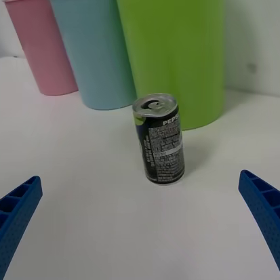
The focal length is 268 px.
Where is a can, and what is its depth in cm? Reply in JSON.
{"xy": [160, 139], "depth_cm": 30.0}
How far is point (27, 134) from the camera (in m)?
0.504
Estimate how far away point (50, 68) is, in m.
0.606
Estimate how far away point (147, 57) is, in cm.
38.8
